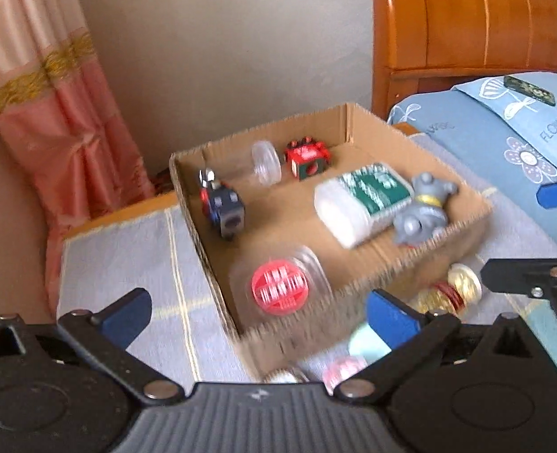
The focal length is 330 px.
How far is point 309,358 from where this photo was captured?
0.843 ft

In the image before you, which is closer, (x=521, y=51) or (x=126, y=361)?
(x=126, y=361)

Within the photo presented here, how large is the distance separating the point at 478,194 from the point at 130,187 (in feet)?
2.271

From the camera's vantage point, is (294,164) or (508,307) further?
(294,164)

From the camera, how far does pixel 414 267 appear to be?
237 mm

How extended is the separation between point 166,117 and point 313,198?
25.35 inches

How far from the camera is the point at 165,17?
0.668 meters

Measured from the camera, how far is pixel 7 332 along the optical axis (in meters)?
0.071

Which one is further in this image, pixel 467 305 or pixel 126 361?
pixel 467 305

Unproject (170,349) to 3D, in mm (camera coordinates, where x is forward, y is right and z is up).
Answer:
(268, -93, -109)

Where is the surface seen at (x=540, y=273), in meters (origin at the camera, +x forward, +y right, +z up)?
(0.111, 0.114, -0.022)

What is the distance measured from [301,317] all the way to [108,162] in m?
0.562

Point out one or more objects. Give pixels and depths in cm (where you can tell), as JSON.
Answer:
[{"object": "cardboard box", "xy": [191, 198]}, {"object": "dark cube toy", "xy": [224, 207], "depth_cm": 30.5}, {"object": "grey checked cloth", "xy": [119, 247], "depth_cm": 35.4}, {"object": "red-lidded clear tub", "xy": [278, 285]}, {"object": "white MEDICAL bottle", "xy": [361, 200], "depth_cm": 29.7}, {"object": "wooden headboard", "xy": [486, 15], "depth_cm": 68.6}]

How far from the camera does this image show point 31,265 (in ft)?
1.697

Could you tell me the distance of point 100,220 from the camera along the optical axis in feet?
1.305

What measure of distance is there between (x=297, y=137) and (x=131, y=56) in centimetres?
58.0

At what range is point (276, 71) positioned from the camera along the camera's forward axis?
85.6 centimetres

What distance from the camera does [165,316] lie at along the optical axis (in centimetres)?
29.2
